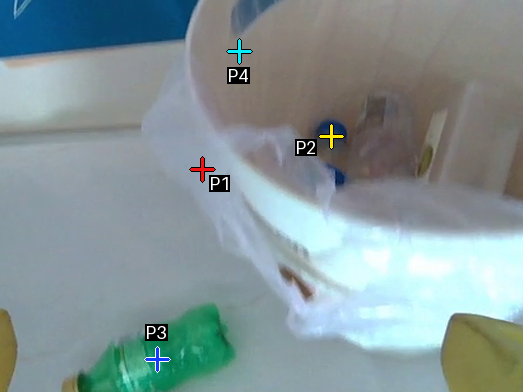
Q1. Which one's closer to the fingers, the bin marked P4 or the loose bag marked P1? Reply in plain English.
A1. Weighing the bin marked P4 against the loose bag marked P1, the one closer to the hand is the loose bag.

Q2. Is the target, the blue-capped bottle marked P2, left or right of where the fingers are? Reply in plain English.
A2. The blue-capped bottle marked P2 is positioned to the gripper's right.

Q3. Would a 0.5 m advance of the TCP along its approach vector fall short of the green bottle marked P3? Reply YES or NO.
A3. NO

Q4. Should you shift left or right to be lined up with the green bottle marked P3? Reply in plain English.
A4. Compared with the jaws, the green bottle marked P3 is off to the left.

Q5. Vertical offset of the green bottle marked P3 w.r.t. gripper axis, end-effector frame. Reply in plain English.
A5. Aligning the fingers with the green bottle marked P3, as seen in the wrist camera, takes a vertical move of 0.261 m down.

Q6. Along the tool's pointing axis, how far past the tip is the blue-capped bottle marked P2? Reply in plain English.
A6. To be level with the blue-capped bottle marked P2, the gripper must still advance 0.351 m.

